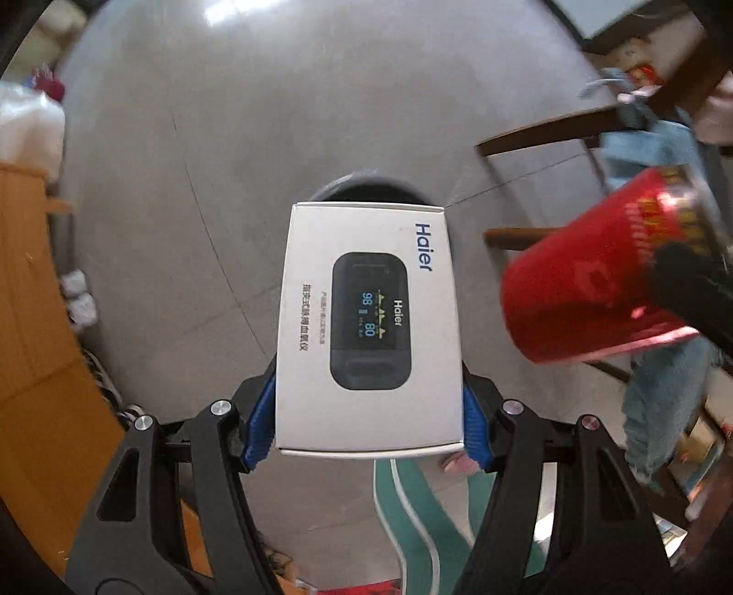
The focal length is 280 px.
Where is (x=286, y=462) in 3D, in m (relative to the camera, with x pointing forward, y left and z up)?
(0.630, 0.218, -0.464)

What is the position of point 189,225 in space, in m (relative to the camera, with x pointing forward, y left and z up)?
(0.539, 0.402, 0.142)

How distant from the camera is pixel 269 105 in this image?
1.708 ft

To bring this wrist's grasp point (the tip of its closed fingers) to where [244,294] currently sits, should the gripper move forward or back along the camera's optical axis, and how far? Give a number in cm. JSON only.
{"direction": "forward", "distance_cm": 44.0}

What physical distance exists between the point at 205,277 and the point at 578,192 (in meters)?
1.014

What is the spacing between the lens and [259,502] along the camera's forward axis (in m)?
0.647

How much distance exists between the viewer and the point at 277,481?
2.095 feet

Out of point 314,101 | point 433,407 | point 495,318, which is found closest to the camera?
point 433,407

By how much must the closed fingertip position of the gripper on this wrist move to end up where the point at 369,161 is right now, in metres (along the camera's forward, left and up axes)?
(0.430, -0.005, 0.305)

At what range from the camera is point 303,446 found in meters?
0.076

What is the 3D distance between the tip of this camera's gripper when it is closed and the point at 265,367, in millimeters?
538

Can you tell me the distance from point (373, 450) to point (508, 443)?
41 mm

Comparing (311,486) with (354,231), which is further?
(311,486)

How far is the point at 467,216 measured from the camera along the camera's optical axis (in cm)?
59.7

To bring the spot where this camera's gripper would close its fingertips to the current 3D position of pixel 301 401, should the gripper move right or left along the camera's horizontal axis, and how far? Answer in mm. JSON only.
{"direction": "left", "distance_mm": 20}

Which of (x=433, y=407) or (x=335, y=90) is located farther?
(x=335, y=90)

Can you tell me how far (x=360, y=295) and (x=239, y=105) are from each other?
0.673 metres

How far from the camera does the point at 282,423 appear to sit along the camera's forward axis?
0.079 m

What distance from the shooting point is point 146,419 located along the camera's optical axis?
5.8cm

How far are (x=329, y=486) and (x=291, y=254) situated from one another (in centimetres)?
80.2

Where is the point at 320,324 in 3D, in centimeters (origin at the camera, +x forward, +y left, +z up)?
(8.9, 1.5, -1.2)

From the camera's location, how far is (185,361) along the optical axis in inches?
22.69

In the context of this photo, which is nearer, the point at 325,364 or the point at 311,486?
the point at 325,364

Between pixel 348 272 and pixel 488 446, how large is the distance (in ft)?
0.232

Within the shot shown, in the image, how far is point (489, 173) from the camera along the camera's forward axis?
1.933 feet

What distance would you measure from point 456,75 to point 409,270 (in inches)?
29.07

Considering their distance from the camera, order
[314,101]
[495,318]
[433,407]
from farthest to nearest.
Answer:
[495,318] → [314,101] → [433,407]
